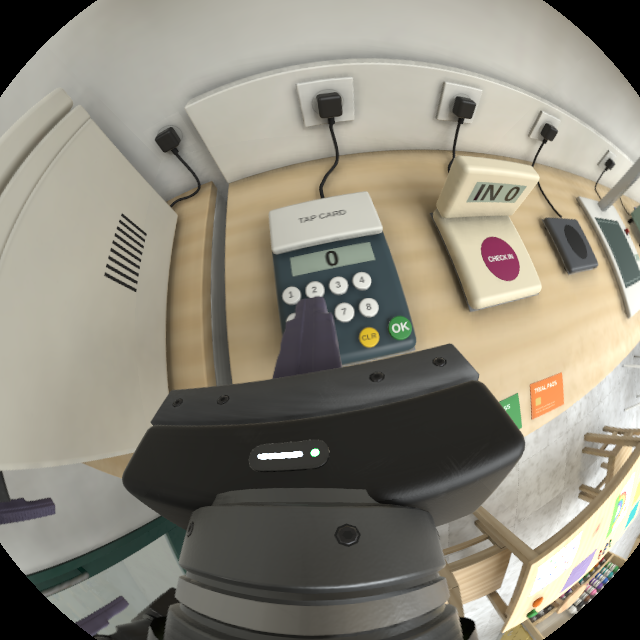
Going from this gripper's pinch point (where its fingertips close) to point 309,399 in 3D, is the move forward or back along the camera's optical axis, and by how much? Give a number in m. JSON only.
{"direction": "back", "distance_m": 0.121}

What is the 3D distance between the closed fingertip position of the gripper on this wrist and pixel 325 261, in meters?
0.109

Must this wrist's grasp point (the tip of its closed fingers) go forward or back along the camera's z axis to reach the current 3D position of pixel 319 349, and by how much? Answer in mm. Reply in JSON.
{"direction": "back", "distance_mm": 77}

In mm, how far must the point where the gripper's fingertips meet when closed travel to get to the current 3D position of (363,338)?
78

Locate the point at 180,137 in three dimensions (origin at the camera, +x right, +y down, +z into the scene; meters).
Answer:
(-0.249, -0.326, 0.277)

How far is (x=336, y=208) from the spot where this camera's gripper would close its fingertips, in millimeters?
166

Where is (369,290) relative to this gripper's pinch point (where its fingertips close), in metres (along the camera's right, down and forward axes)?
(0.061, -0.026, 0.073)

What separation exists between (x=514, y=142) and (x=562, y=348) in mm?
461

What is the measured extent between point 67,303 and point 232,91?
0.343 meters

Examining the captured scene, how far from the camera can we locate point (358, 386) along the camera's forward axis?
6.6 centimetres

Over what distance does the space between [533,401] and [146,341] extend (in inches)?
21.75

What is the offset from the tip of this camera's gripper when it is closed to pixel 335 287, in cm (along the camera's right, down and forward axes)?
(2.2, -2.9, 7.2)

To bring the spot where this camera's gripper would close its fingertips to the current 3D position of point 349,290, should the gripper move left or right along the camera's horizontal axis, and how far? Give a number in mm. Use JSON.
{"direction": "right", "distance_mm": 38}

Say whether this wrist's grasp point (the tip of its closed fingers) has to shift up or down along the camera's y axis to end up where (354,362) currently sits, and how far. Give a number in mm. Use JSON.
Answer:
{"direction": "down", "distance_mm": 53}

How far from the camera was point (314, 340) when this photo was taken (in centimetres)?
11.7

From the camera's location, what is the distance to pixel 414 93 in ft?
0.766

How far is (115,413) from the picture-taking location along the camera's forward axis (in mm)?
176

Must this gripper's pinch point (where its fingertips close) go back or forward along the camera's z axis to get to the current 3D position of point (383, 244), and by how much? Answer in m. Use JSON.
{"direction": "forward", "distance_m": 0.087}

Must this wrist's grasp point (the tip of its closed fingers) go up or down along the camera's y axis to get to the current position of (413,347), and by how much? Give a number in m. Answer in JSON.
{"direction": "down", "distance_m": 0.037}

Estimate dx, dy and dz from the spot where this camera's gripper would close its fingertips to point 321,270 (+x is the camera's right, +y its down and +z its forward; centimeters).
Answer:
(0.7, -5.1, 8.6)
